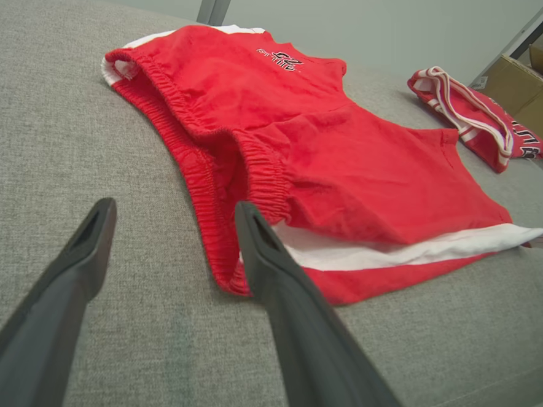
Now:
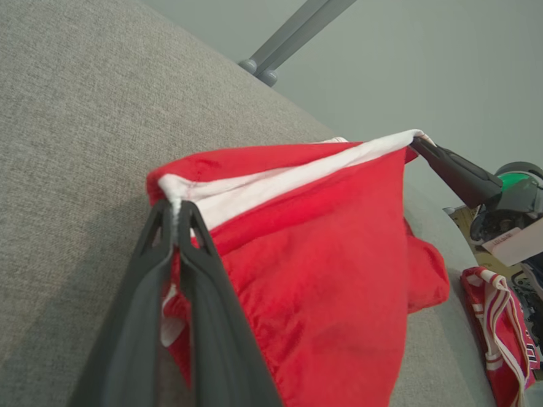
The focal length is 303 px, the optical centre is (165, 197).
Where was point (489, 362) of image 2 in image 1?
[463, 135]
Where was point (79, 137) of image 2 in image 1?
[42, 29]
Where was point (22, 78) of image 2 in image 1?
[5, 14]
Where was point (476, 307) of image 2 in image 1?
[431, 102]
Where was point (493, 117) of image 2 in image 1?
out of view
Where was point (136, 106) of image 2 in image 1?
[75, 19]
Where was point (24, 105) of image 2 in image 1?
[9, 22]
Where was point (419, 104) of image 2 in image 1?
[354, 14]
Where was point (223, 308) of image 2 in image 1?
on the gripper
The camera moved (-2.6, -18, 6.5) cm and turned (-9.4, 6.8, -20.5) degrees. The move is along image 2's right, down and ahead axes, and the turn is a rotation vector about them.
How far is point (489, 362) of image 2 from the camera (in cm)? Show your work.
Match in image 1: (463, 135)
Lens distortion: too large to triangulate
Depth: about 28.7 cm
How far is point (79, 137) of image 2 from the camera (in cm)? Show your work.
Match in image 1: (42, 29)
Lens distortion: small
Corrected for the turn = (42, 29) rotated by (9.4, -6.8, 20.5) degrees = (70, -101)
Disparity in y = -101 - 137 = -238 px
Pixels from centre = -101 - 197 = -298 px
Depth = (focal length * move down - pixels from centre * move ahead) / disparity = (303 * (-18) - (-298) * 6.5) / (-238) = (-5454 - (-1937)) / (-238) = -3517 / (-238) = 14.8 cm
